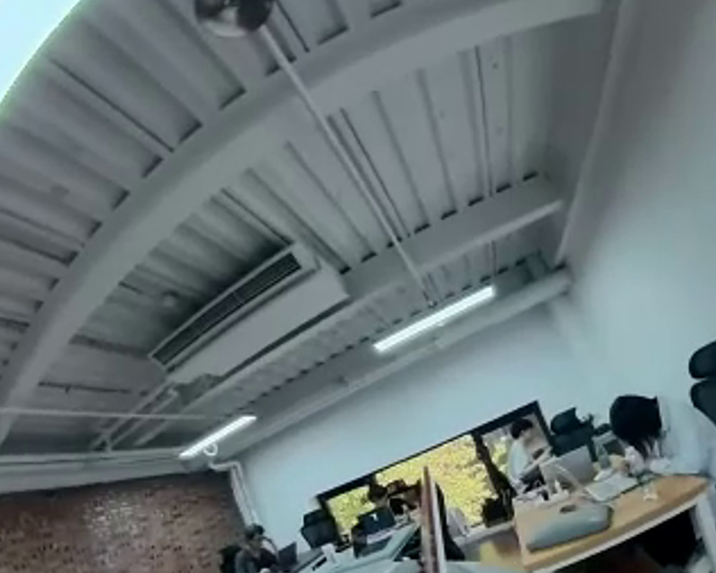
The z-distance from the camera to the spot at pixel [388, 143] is 2.0 m.
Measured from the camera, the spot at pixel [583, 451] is 1.5 m away.
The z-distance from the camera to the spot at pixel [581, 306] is 3.2 m.
